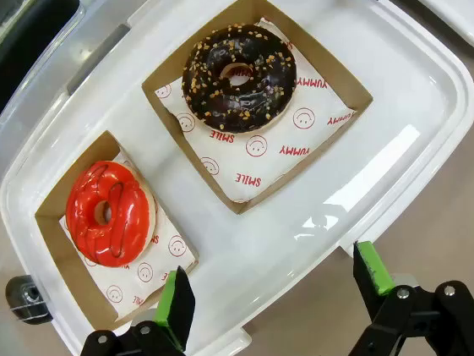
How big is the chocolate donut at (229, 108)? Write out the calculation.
Actual size ≈ 8.5 cm
Edge pixels: (190, 55), (288, 102)
Size in pixels = √((288 - 190)² + (102 - 55)²) = 109 px
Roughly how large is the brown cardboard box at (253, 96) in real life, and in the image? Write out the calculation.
Actual size ≈ 13.5 cm
Edge pixels: (187, 155), (317, 42)
Size in pixels = √((317 - 187)² + (155 - 42)²) = 172 px
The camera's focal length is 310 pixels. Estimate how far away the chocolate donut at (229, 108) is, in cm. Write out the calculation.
Distance = focal length × actual size / size in pixels = 310 × 8.5 / 109 = 24.2 cm
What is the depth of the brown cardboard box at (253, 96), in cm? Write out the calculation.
Distance = focal length × actual size / size in pixels = 310 × 13.5 / 172 = 24.3 cm
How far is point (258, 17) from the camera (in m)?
0.244
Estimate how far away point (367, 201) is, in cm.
22.0
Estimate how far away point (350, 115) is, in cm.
22.7
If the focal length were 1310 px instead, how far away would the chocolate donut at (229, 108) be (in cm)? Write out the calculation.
Distance = focal length × actual size / size in pixels = 1310 × 8.5 / 109 = 102.2 cm
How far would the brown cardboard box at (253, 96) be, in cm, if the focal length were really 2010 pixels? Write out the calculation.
Distance = focal length × actual size / size in pixels = 2010 × 13.5 / 172 = 157.8 cm
